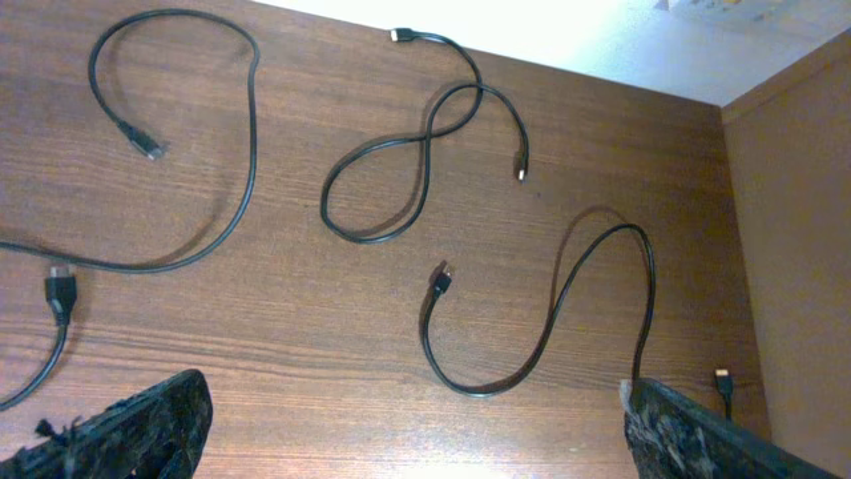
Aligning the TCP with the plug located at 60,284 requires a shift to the left.
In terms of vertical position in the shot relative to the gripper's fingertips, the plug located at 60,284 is further up.
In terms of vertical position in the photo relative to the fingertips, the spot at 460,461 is further down.
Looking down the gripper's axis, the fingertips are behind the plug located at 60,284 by 0.251 m.
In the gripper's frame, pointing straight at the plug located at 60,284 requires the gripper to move down.
